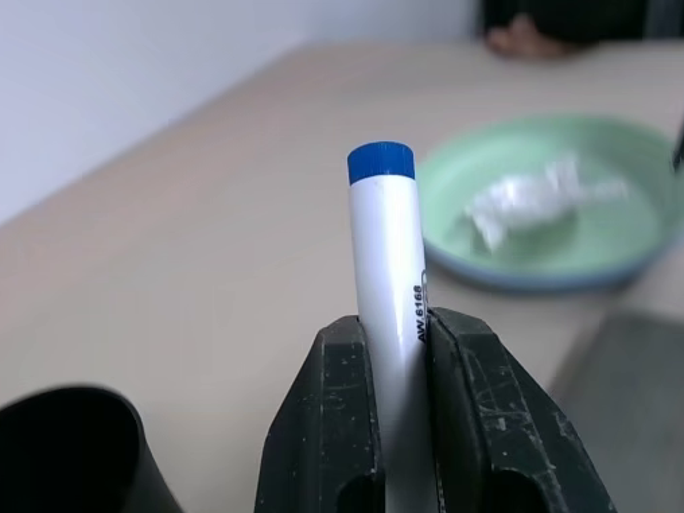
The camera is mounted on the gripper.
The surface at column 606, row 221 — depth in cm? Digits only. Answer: 34.4
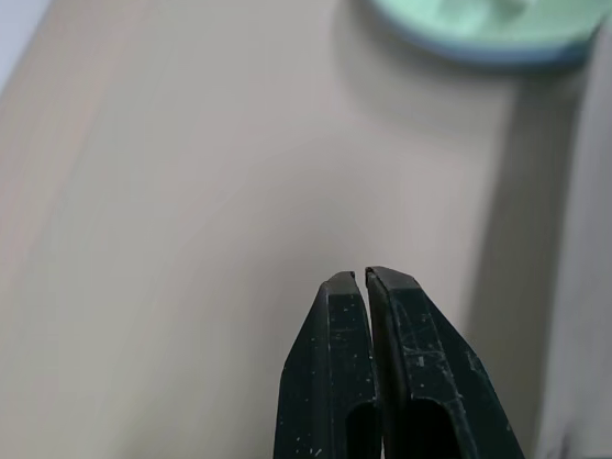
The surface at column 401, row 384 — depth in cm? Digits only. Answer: 6.3
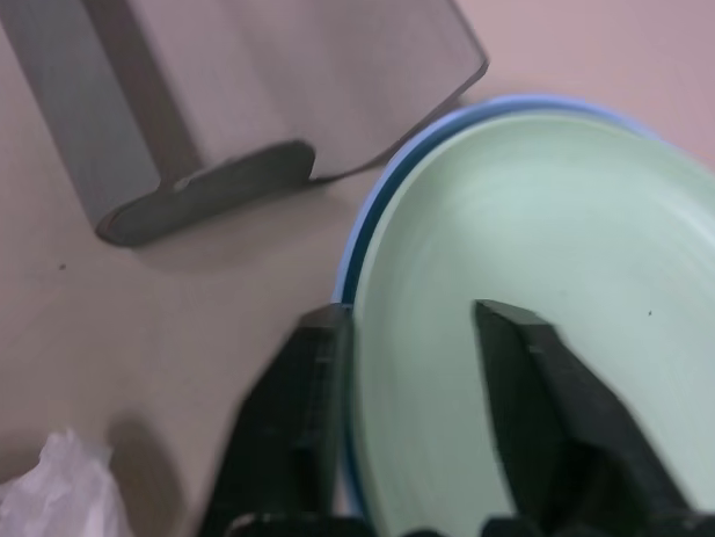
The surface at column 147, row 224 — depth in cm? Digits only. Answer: 12.1
